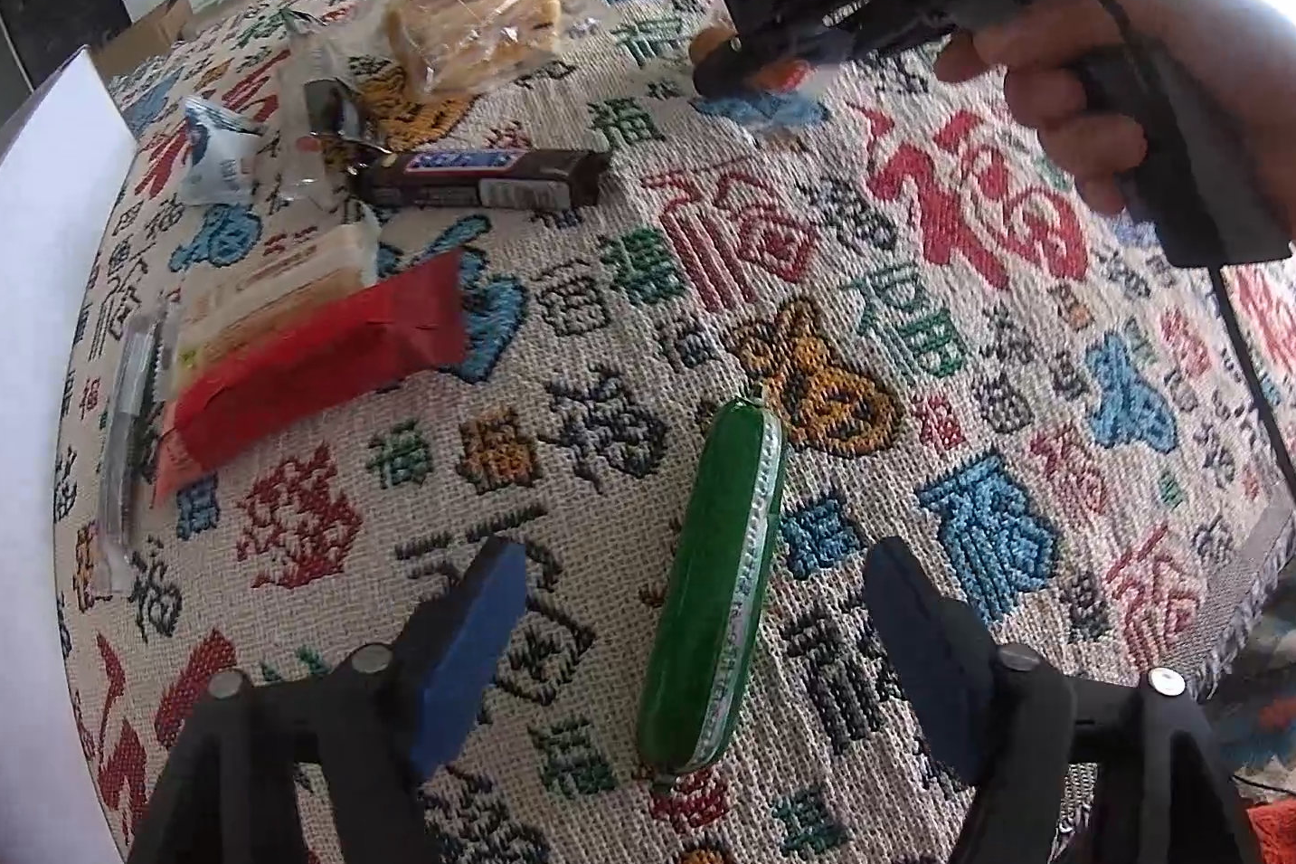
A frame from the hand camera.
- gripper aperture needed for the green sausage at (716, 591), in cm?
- 2.2 cm
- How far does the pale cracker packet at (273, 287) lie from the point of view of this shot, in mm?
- 145 mm
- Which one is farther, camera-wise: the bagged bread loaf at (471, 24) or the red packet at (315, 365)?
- the bagged bread loaf
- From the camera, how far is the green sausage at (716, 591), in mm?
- 117 mm
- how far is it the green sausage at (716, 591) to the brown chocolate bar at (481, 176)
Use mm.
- 152 mm
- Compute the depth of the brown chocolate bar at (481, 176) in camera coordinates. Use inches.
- 6.7 in
